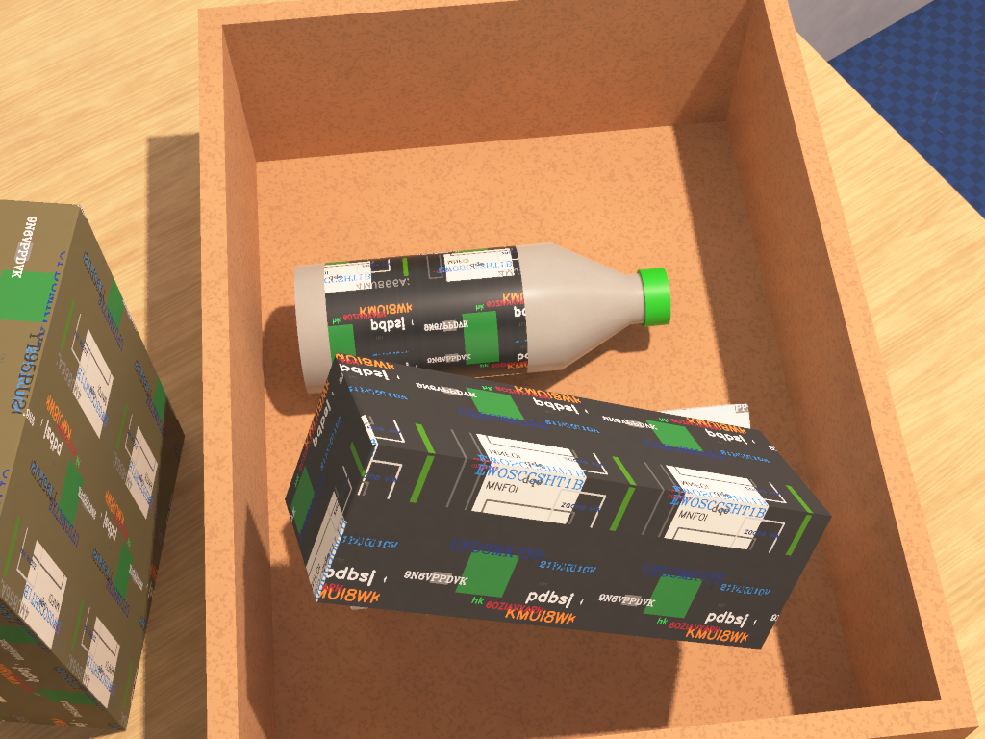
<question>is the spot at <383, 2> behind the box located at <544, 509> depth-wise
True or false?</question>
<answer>True.</answer>
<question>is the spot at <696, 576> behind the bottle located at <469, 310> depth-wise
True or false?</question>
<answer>False.</answer>
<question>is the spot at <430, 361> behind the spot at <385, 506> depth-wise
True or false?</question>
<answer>True.</answer>
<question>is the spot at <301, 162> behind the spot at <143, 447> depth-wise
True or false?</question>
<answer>True.</answer>
